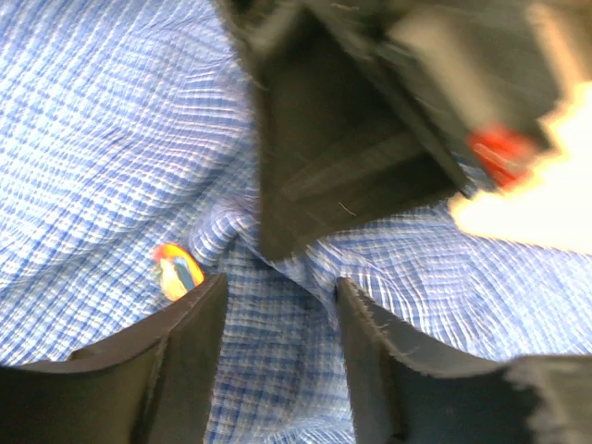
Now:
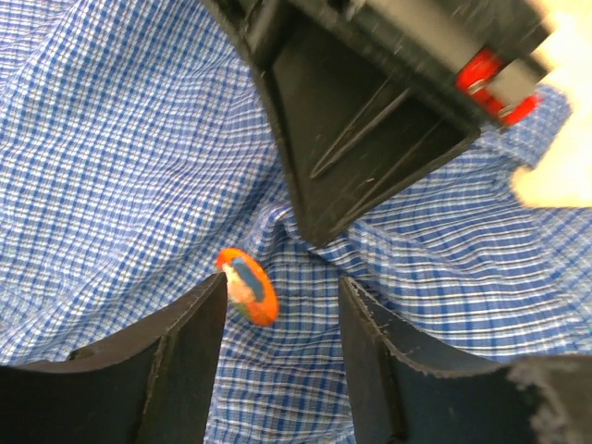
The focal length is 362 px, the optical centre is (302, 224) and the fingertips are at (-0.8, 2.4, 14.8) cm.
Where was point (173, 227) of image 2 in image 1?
[105, 207]
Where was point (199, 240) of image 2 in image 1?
[135, 224]
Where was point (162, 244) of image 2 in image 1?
[89, 225]
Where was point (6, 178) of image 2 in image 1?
out of view
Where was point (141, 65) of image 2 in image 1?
[81, 5]
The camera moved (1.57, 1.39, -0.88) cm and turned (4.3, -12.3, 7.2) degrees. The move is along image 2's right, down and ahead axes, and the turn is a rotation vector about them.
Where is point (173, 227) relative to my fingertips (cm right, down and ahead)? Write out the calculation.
In image 1: (105, 207)
Lens distortion: small
With the camera's turn undone = (105, 207) rotated by (-4.3, 12.3, -7.2) degrees = (197, 253)
Shift in y = 253 − 227 = 26 px
Pixels from centre = 253 − 224 = 29 px
Depth = (focal length × move down − pixels from centre × move ahead) ÷ shift = (362 × 1.39 − 29 × (-0.88)) ÷ 26 = (503.18 − (-25.52)) ÷ 26 = 528.7 ÷ 26 = 20.3 cm
Right of the camera = (x − centre x) × depth ÷ focal length = (173 − 302) × 20.3 ÷ 362 = -7.2 cm
Down from the camera = (y − centre y) × depth ÷ focal length = (227 − 224) × 20.3 ÷ 362 = 0.2 cm
Offset = (right, down, depth) − fingertips = (-7.2, 0.2, 20.3) − (-0.8, 2.4, 14.8) = (-6.4, -2.2, 5.5) cm
Is that point where the fingertips would close? no
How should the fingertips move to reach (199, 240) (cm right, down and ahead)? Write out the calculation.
In image 1: (135, 224)
Lens distortion: small
With the camera's turn undone = (135, 224) rotated by (-4.3, 12.3, -7.2) degrees = (224, 265)
Shift in x = 224 − 199 = 25 px
Pixels from centre = 224 − 302 = -78 px
Depth = (focal length × move right − pixels from centre × move ahead) ÷ shift = (362 × 1.57 − (-78) × (-0.88)) ÷ 25 = (568.34 − 68.64) ÷ 25 = 499.7 ÷ 25 = 20.0 cm
Right of the camera = (x − centre x) × depth ÷ focal length = (199 − 302) × 20.0 ÷ 362 = -5.7 cm
Down from the camera = (y − centre y) × depth ÷ focal length = (240 − 224) × 20.0 ÷ 362 = 0.9 cm
Offset = (right, down, depth) − fingertips = (-5.7, 0.9, 20.0) − (-0.8, 2.4, 14.8) = (-4.9, -1.5, 5.2) cm
Is that point where the fingertips would close? no
